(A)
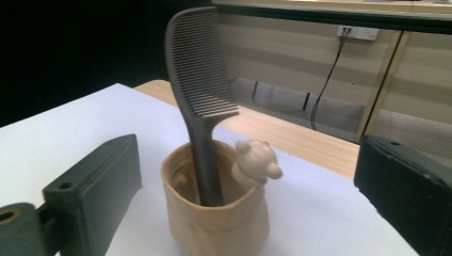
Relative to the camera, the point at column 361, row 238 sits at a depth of 20 cm.
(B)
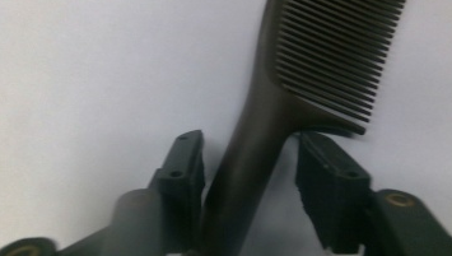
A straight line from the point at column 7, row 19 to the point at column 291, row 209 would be 15 cm long.
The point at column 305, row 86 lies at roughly 10 cm from the camera.
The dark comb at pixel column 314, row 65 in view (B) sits 10 cm from the camera.
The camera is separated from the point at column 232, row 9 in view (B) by 11 cm.
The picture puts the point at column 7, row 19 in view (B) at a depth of 12 cm.
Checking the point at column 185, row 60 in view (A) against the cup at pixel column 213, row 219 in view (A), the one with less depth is the cup at pixel column 213, row 219 in view (A).
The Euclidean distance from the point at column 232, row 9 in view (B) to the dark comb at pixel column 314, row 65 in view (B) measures 4 cm.
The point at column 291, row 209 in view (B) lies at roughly 11 cm from the camera.
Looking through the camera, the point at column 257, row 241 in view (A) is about 17 cm away.
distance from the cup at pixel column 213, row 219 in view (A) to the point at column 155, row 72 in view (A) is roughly 147 cm
